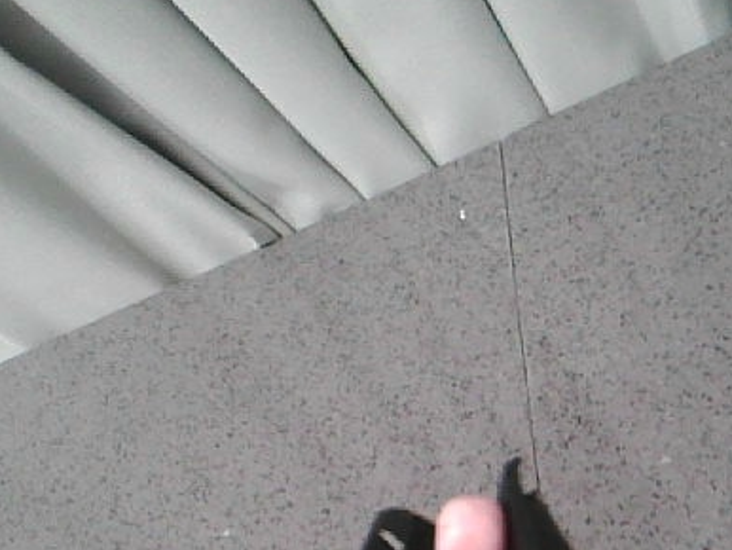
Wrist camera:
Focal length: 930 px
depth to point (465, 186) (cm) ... 50
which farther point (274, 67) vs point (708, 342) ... point (274, 67)
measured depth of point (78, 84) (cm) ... 49
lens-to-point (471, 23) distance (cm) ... 47
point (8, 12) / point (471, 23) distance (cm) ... 22
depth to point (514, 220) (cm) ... 46
